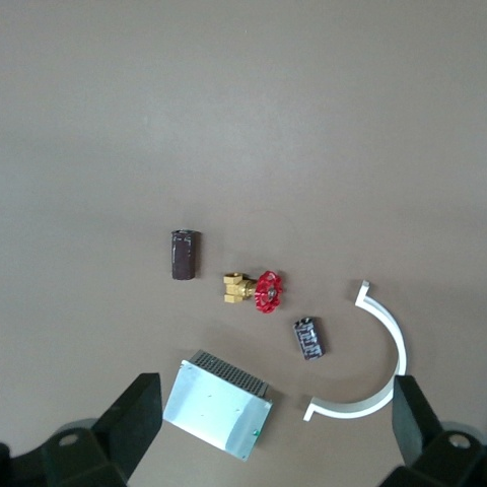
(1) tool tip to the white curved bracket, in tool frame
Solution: 8.7 cm right / 17.0 cm down / 31.9 cm forward
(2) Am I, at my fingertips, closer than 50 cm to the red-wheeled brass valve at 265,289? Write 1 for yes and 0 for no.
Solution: 1
